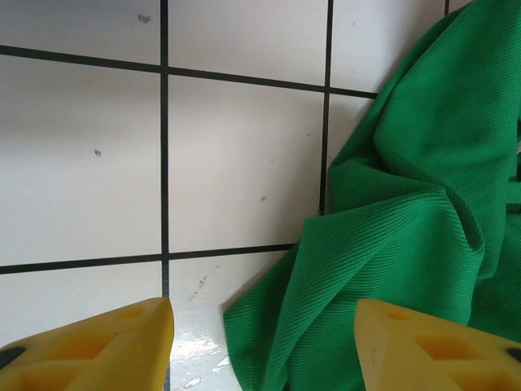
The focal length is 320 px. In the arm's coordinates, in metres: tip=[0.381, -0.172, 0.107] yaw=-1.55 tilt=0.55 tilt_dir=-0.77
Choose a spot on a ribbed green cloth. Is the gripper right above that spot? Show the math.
Ribbed green cloth: at (420, 235)
Where the gripper would land: (193, 244)
Error right in the image: about 0.092 m
Error up in the image: about 0.011 m
Image right, in the arm's axes = (cos(yaw), sin(yaw)) = (cos(-1.55), sin(-1.55)) = (0.021, -1.000)
Image up, in the arm's axes = (-sin(yaw), cos(yaw)) = (1.000, 0.021)
Move = error right * image right + error up * image up = 0.092 * (0.021, -1.000) + 0.011 * (1.000, 0.021) = (0.013, -0.092) m
New position = tip + move = (0.381, -0.172) + (0.013, -0.092) = (0.394, -0.264) m
Length of the move = sqrt(0.013^2 + (-0.092)^2) = 0.093 m
Lined up (within 0.02 m)? 0.093 >= 0.02, so no
